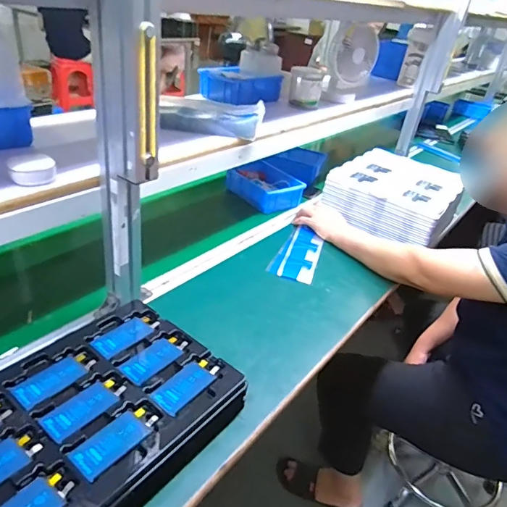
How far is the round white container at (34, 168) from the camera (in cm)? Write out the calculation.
Endpoints: (8, 173), (56, 167)
True span ≈ 6.6 cm
Apparent span = √((56 − 8)² + (173 − 167)²) = 48 px
Focal length ≈ 430 px
Depth = focal length × true span ÷ apparent span = 430 × 6.6 ÷ 48 = 59.1 cm
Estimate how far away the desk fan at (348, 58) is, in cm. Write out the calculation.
Endpoints: (355, 23), (348, 102)
True span ≈ 22.2 cm
Apparent span = √((355 − 348)² + (102 − 23)²) = 79 px
Depth = focal length × true span ÷ apparent span = 430 × 22.2 ÷ 79 = 120.8 cm
